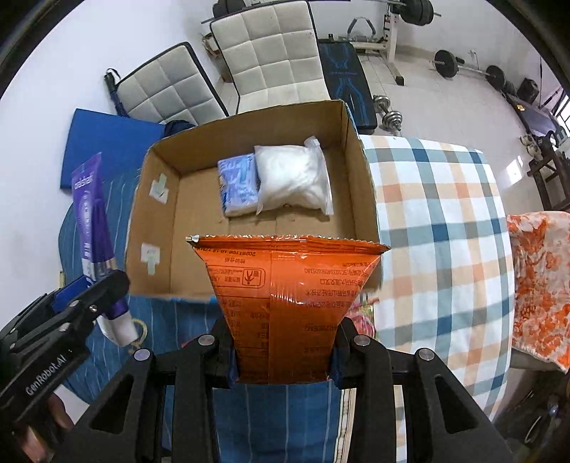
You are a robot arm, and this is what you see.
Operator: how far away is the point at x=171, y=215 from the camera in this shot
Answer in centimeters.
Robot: 37.9 centimeters
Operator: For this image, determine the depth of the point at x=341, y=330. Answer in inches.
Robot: 3.3 inches
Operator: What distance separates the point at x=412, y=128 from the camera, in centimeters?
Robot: 108.2 centimeters
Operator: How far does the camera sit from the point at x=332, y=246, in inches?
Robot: 3.2 inches
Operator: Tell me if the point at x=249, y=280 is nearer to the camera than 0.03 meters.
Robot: no
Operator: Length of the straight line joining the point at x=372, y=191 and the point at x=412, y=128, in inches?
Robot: 51.8 inches
